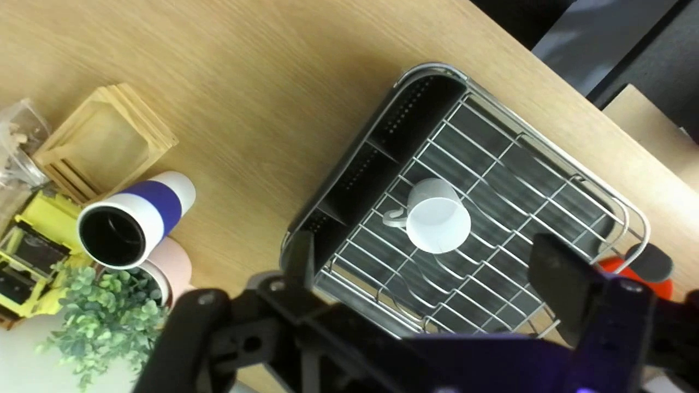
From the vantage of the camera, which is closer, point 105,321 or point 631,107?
point 105,321

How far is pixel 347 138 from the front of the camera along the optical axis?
571 millimetres

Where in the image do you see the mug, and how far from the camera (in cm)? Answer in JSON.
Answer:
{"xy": [438, 224], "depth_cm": 47.9}

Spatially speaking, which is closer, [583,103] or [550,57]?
[583,103]

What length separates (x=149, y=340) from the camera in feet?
1.71

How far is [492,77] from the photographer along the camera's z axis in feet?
1.74

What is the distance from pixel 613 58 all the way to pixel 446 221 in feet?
1.87

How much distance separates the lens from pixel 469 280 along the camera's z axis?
23.93 inches

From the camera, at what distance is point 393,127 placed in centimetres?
51.4

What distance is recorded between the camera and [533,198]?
21.64 inches

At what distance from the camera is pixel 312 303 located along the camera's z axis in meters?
0.10

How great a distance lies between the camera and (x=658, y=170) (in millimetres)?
562

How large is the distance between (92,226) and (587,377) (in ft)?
1.77

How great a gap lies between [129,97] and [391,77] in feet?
1.18

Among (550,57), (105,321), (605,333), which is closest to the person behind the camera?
(605,333)

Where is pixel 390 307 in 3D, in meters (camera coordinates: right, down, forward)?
(0.062, 0.163, 0.597)

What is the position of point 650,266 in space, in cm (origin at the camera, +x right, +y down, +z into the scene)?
(36.8, 8.3, 49.0)

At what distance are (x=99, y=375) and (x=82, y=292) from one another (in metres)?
0.12
